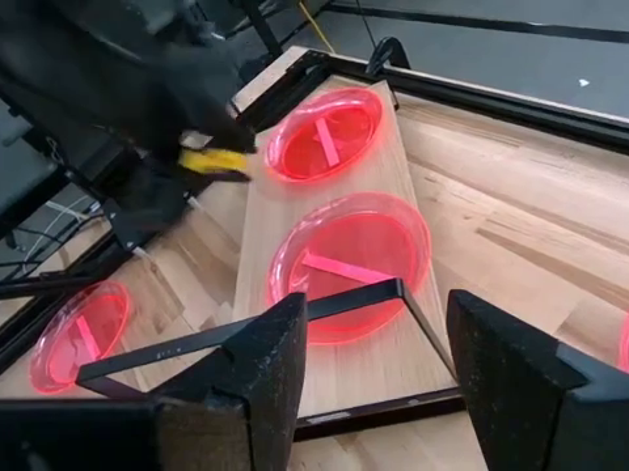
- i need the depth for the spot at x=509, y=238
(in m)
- 0.383 m.
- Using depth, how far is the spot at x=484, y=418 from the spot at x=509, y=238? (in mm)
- 336 mm.
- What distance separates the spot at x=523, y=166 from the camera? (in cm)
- 42.2 cm.
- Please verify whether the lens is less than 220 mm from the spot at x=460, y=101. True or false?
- False.
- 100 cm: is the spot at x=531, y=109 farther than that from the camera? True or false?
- False.
